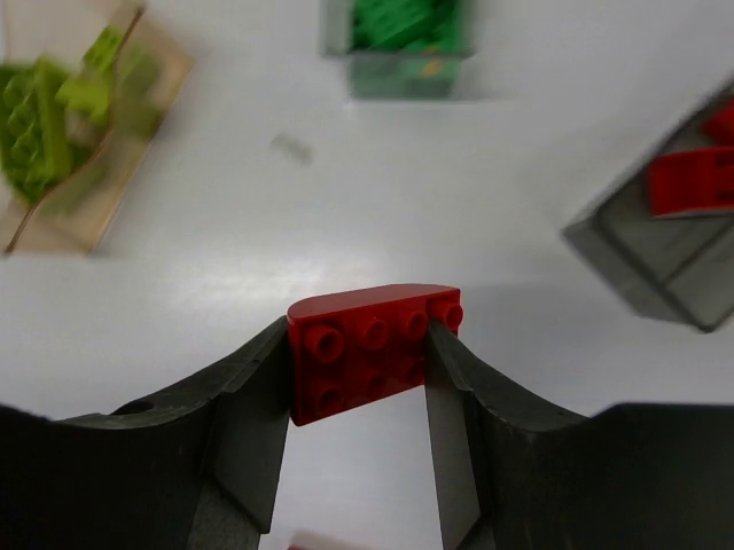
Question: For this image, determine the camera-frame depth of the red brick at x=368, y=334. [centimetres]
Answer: Estimated at 12.3 centimetres.

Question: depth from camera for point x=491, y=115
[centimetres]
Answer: Somewhere near 28.4 centimetres.

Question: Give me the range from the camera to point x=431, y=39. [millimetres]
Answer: Its depth is about 261 millimetres.

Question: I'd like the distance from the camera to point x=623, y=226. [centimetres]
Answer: Estimated at 27.5 centimetres.

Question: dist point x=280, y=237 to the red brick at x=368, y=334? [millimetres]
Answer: roughly 184 millimetres

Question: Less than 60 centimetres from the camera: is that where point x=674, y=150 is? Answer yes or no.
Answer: Yes

